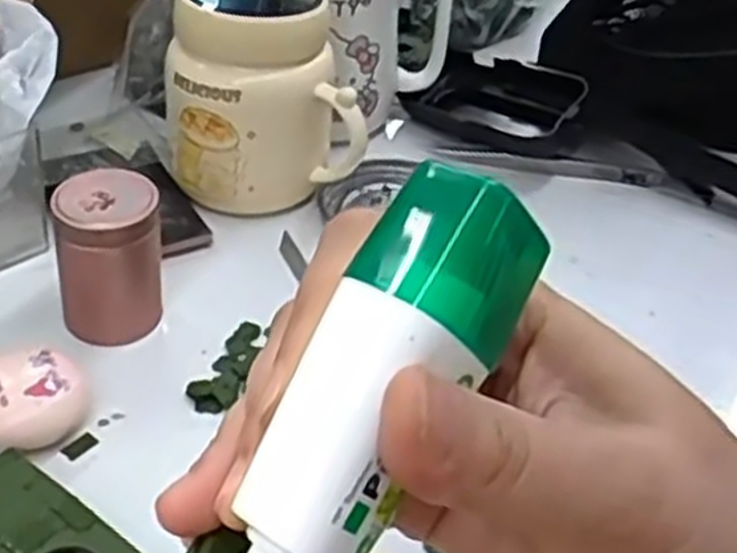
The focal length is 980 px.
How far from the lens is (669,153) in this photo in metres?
0.556

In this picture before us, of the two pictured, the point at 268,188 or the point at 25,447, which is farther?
the point at 268,188

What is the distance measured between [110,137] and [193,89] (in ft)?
0.335

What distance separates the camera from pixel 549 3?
642mm

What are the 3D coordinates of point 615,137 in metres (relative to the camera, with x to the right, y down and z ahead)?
(0.135, -0.078, 0.560)

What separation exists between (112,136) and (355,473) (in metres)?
0.411

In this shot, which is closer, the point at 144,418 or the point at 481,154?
the point at 144,418

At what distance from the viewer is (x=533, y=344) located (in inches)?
8.41

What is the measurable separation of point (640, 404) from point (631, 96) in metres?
0.380

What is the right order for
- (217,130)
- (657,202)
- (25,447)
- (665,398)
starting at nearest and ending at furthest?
(665,398) < (25,447) < (217,130) < (657,202)

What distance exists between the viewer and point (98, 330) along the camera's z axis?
1.381 ft

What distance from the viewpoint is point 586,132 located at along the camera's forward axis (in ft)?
1.840

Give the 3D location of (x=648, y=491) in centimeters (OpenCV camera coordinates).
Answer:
(5.0, 3.9, 19.1)

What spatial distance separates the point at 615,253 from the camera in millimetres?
515

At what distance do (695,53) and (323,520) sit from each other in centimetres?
43.4

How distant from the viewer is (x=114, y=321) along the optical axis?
0.421 m

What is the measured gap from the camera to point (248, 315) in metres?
0.449

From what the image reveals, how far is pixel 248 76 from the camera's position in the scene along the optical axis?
1.479 ft

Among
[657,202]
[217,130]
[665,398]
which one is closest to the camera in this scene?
[665,398]

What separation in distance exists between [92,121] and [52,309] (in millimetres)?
180

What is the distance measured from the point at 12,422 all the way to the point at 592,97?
360mm

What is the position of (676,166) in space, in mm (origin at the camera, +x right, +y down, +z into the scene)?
(165, -61, 556)

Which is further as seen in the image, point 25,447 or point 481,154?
point 481,154
